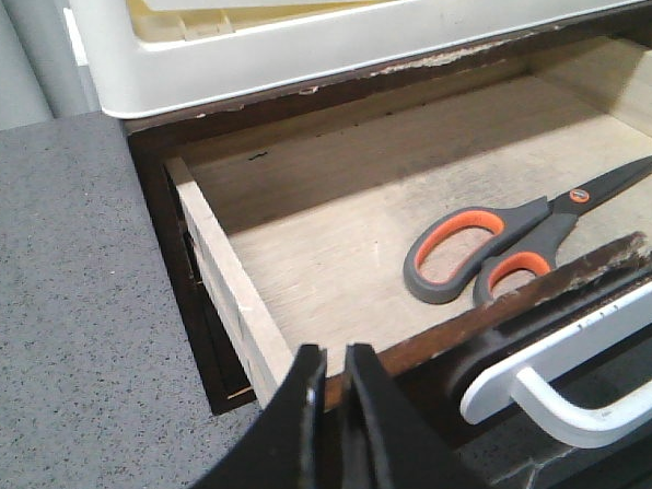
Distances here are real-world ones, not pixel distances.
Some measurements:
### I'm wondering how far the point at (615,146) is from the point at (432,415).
Best guess: 27.4 centimeters.

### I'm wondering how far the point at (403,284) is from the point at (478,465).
Best guess: 12.8 centimeters.

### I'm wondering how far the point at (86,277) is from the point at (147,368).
Best guess: 12.2 centimeters.

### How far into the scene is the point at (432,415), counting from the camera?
The point at (432,415) sits about 18.4 centimeters away.

